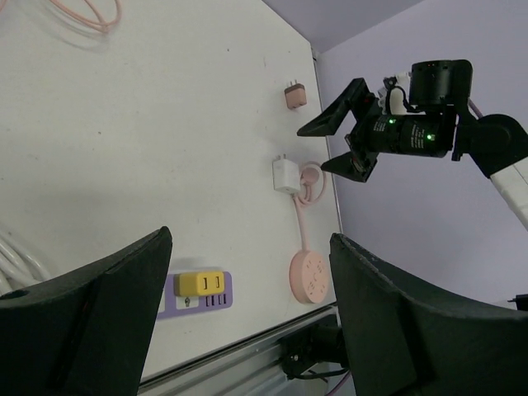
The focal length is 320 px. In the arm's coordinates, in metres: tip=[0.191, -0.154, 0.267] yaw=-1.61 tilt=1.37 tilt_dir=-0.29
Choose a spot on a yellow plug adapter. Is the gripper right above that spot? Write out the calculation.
Yellow plug adapter: pixel (193, 284)
Where the gripper would land: (38, 277)
Offset right in the image ≈ 0.130 m
Offset up in the image ≈ 0.003 m
Image right, in the arm's axes = (cos(yaw), sin(yaw)) = (cos(-1.61), sin(-1.61)) = (-0.039, -0.999)
Image up, in the arm's axes = (-sin(yaw), cos(yaw)) = (0.999, -0.039)
Move = offset right × image right + offset up × image up = 0.130 × (-0.039, -0.999) + 0.003 × (0.999, -0.039) = (-0.002, -0.130) m
Goal = tip + move = (0.191, -0.154) + (-0.002, -0.130) = (0.189, -0.284) m
Distance to move = √((-0.002)² + (-0.130)²) = 0.130 m
Lined up (within 0.02 m)? 0.130 ≥ 0.02, so no
